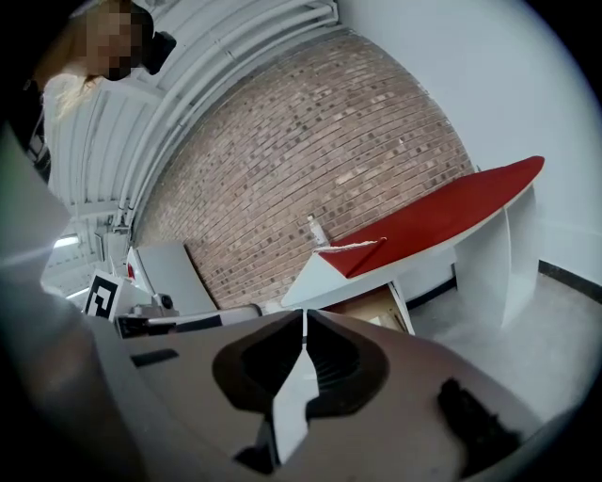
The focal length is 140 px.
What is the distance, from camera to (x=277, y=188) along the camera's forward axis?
0.994 meters

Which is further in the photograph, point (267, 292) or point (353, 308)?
point (267, 292)

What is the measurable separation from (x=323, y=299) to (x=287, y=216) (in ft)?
2.317

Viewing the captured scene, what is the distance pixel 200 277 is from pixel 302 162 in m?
1.599

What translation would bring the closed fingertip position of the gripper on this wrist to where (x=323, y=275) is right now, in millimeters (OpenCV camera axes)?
(74, 69, 383)

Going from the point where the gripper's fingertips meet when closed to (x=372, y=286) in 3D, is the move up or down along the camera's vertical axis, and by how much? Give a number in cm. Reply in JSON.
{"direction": "down", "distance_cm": 8.6}

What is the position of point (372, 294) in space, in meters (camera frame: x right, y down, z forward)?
(0.273, 0.214, 0.519)

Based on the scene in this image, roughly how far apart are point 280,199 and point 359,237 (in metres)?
0.620

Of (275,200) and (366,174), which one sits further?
(275,200)

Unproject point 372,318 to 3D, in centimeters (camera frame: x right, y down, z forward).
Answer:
(23.0, 26.3, 41.9)

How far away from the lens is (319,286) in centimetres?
41.8

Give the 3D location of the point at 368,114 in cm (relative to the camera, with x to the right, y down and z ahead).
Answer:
(44.4, -87.6, 73.7)

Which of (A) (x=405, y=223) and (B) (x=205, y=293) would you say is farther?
(B) (x=205, y=293)

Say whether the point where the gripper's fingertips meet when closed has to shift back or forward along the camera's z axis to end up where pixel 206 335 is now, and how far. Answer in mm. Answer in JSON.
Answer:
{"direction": "back", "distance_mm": 53}

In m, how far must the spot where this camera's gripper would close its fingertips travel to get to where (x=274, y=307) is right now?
1.263

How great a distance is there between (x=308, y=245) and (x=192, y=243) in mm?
1298

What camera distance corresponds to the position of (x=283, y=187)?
0.983m

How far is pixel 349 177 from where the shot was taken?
0.865 m

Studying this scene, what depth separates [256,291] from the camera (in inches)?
48.14

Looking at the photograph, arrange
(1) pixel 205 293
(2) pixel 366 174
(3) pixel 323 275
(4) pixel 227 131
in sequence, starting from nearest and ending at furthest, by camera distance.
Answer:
1. (3) pixel 323 275
2. (2) pixel 366 174
3. (4) pixel 227 131
4. (1) pixel 205 293

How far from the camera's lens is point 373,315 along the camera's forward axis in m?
0.425

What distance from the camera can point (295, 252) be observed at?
3.463 ft

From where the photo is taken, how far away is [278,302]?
1.188 metres

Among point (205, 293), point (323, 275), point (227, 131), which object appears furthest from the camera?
point (205, 293)

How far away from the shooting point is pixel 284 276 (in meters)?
1.120

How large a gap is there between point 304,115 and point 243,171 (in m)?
0.641

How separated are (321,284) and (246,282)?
1024mm
